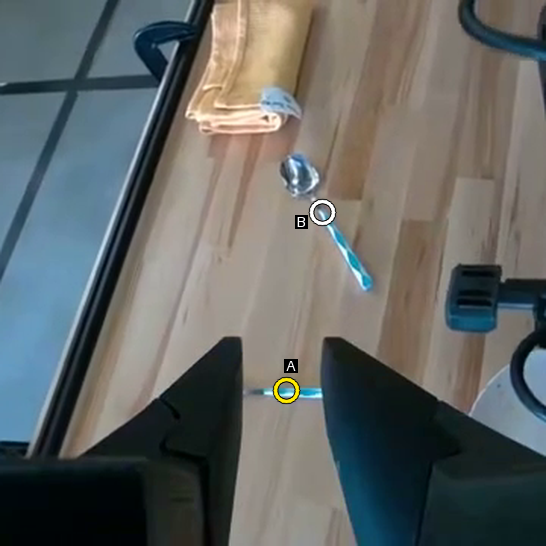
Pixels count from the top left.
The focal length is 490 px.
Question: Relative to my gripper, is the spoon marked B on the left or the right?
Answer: right

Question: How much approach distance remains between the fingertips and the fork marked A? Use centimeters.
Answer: 31.0 centimetres

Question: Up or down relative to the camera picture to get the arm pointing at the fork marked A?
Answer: down

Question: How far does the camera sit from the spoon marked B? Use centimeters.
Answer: 52.0 centimetres

